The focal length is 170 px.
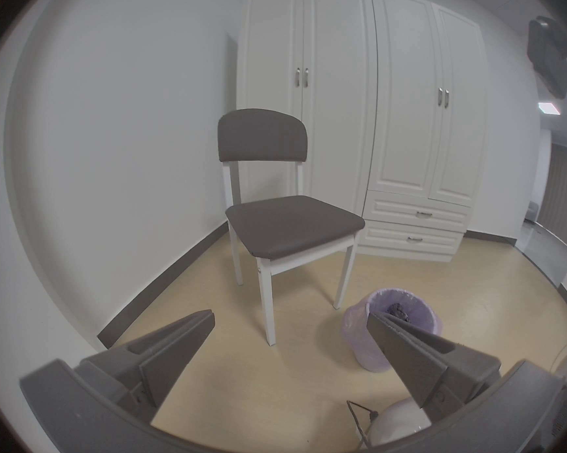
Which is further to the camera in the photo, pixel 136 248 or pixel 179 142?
pixel 179 142

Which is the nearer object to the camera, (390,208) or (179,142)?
(179,142)

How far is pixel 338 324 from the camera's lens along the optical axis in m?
0.627

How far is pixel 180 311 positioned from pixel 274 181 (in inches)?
34.16

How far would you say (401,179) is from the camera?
82.6cm

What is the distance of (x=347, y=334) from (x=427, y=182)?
94.4 cm

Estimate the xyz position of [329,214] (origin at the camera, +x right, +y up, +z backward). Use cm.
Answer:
(15.3, 4.2, -55.6)

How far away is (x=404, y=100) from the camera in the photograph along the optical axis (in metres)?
0.643

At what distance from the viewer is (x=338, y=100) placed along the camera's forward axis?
0.745 metres

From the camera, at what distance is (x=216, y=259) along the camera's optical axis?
3.419 ft

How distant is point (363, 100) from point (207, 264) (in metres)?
1.295

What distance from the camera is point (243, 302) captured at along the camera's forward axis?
73.9 centimetres

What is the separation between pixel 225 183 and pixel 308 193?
0.537 m

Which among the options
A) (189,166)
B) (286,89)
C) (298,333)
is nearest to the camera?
(298,333)

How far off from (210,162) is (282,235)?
36.97 inches

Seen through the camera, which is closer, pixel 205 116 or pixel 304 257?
pixel 304 257

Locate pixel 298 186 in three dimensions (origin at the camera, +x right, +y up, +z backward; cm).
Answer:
(6.8, 19.1, -78.9)

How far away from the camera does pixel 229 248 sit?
3.826 feet

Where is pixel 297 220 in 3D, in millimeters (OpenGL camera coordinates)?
(40, 18, -500)

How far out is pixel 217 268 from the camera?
959 mm

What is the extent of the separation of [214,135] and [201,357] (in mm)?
1260

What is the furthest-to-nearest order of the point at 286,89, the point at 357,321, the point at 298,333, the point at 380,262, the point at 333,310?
the point at 380,262 → the point at 286,89 → the point at 333,310 → the point at 298,333 → the point at 357,321

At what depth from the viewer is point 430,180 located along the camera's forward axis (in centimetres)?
77.2
